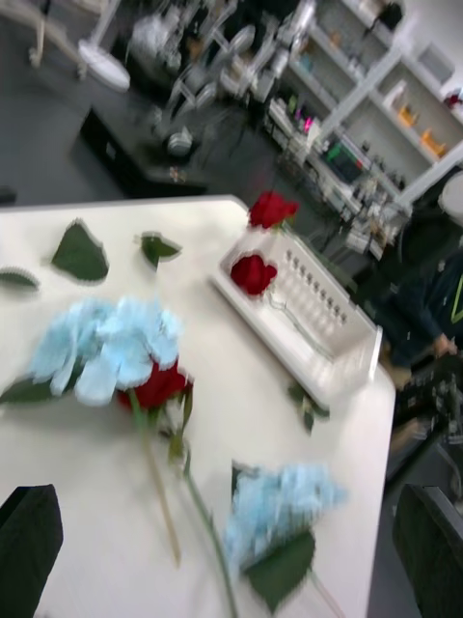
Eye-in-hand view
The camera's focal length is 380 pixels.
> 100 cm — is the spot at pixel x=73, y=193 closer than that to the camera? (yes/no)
No.
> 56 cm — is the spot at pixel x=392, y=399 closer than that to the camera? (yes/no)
No.
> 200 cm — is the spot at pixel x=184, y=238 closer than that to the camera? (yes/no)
Yes.
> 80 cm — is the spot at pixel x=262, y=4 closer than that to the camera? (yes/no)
No.
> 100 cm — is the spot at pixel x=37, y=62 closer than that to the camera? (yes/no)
No.
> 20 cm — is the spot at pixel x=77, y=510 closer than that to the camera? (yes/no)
No.
